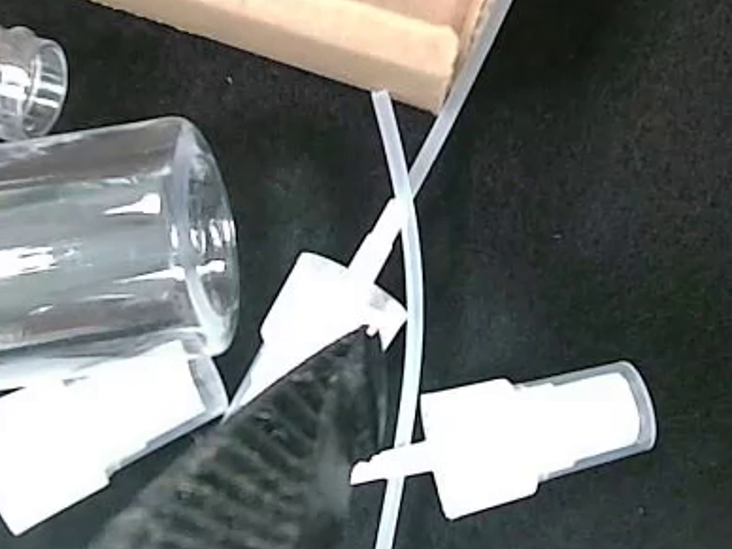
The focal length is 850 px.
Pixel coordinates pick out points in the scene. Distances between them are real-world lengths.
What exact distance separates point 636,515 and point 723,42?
3.87 inches

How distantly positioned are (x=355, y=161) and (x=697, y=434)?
0.090 m

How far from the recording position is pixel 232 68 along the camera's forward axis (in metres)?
0.168

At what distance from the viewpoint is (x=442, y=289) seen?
172 millimetres

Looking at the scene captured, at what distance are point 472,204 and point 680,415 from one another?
0.201 ft

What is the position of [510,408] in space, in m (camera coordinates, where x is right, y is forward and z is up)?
(0.027, 0.156, -0.025)

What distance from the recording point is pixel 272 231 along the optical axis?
0.171 m

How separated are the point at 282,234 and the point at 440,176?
3.4 cm

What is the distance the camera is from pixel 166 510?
98mm

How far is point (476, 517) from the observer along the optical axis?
0.177 m

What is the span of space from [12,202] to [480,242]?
0.084m

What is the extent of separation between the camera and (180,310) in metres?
0.144

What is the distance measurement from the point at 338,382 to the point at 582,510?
8.1 cm

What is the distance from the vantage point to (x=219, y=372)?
17.2 cm

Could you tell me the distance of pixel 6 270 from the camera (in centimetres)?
14.0

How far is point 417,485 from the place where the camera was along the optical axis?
0.176 metres

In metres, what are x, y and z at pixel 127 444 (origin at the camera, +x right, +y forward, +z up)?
(-0.044, 0.164, -0.031)

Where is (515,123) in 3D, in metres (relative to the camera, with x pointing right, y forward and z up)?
(0.030, 0.168, 0.030)
